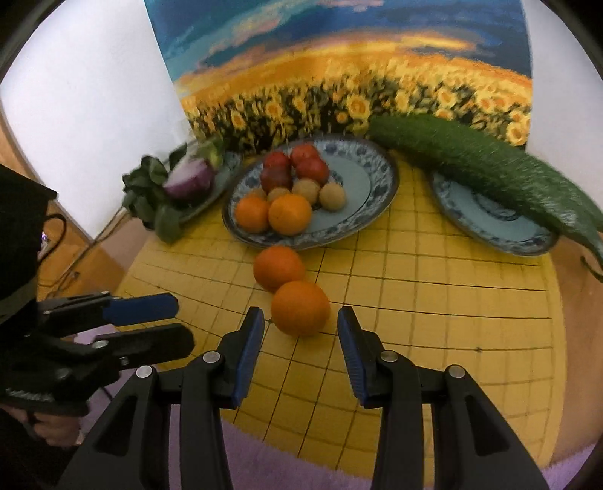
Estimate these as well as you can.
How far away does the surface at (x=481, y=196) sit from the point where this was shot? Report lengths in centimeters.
16.3 centimeters

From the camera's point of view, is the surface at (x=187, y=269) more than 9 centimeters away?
yes

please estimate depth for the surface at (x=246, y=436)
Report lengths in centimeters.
10.7 centimeters

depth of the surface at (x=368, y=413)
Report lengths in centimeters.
10.4 centimeters

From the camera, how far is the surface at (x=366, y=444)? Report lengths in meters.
0.092 meters

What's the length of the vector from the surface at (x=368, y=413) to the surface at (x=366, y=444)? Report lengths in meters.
0.020 meters

